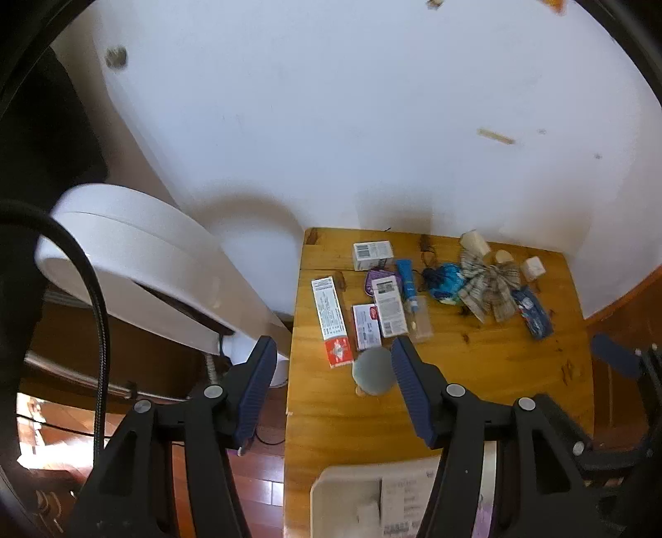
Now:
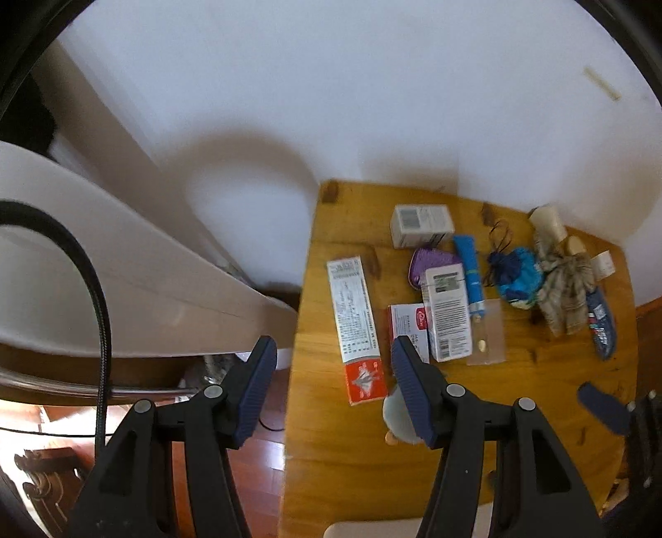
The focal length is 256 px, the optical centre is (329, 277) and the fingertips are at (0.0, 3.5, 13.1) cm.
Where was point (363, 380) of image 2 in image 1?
[337, 350]
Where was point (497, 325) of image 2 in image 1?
[425, 313]
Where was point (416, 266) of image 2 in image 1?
[369, 281]
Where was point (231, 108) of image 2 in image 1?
[245, 180]
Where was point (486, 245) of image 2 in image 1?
[421, 264]
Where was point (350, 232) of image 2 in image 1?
[326, 262]
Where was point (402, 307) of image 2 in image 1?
[361, 306]
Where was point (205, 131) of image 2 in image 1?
[224, 192]
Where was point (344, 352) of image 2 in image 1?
[324, 333]
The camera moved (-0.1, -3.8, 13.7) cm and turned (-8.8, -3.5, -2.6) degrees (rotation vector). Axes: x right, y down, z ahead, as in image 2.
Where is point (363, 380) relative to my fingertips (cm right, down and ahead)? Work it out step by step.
Match in image 1: (337, 350)
Lens distortion: small
Corrected for the turn = (337, 350) rotated by (8.8, 3.5, 2.6) degrees = (350, 310)
Shift in y = 310 - 380 = -70 px
Pixels from centre = 310 - 277 = 33 px
Depth = (focal length * move down - pixels from centre * move ahead) / shift = (256 * (-3.8) - 33 * 13.7) / (-70) = (-972.8 - 452.1) / (-70) = -1424.9 / (-70) = 20.4 cm
Right of the camera ≈ 2.9 cm
Down from the camera ≈ 8.8 cm
From the fingertips = (right, down, depth) - fingertips = (2.9, 8.8, 20.4) - (0.0, 3.5, 13.1) = (2.9, 5.3, 7.3) cm
Between the fingers? no
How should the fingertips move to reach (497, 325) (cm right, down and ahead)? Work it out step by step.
Match in image 1: (425, 313)
Lens distortion: too large to triangulate
Estimated depth ≈ 20.0 cm
Right of the camera ≈ 15.8 cm
Down from the camera ≈ 4.5 cm
From the fingertips = (right, down, depth) - fingertips = (15.8, 4.5, 20.0) - (0.0, 3.5, 13.1) = (15.8, 1.0, 6.9) cm
Between the fingers? no
